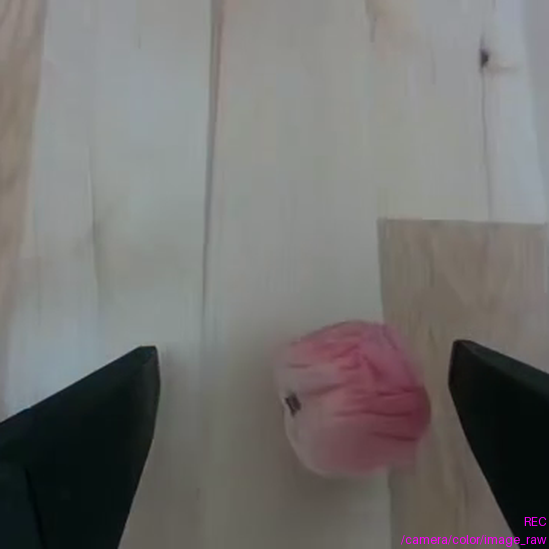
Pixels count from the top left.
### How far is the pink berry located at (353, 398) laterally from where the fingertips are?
Right 0.8 centimeters.

